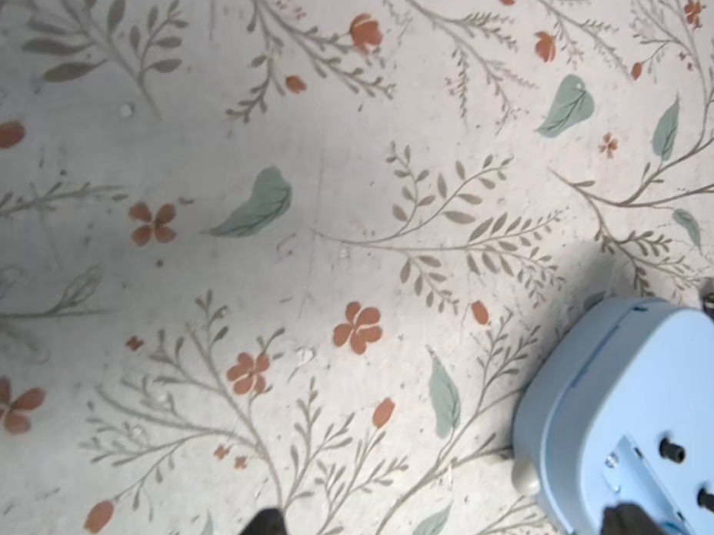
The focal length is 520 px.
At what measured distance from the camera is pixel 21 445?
14.7cm

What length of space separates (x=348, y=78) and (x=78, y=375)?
111 mm

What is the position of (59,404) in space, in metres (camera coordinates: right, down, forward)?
(-0.074, 0.032, 0.149)

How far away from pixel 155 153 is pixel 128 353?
0.170 feet

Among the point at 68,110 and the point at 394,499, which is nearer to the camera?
the point at 68,110

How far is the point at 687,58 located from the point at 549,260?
0.405ft

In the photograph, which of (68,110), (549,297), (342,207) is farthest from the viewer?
(549,297)

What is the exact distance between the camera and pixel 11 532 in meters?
0.147

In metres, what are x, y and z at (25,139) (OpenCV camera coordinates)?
(-0.082, -0.031, 0.145)

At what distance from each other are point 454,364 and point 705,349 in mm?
94

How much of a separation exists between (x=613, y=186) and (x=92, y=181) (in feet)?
0.622

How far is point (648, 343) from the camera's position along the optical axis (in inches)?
6.55

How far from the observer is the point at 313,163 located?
0.168m

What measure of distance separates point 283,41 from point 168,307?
82 millimetres

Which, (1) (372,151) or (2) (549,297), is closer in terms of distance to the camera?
(1) (372,151)

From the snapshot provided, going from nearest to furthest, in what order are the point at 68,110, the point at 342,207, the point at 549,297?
the point at 68,110, the point at 342,207, the point at 549,297

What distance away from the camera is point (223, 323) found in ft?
0.528

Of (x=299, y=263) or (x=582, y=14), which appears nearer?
(x=299, y=263)

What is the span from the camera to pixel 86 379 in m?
0.151

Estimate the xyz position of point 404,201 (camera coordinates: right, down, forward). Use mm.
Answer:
(18, -22, 178)

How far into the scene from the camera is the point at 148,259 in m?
0.154

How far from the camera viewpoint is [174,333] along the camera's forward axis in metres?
0.157

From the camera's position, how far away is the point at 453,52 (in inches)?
7.18
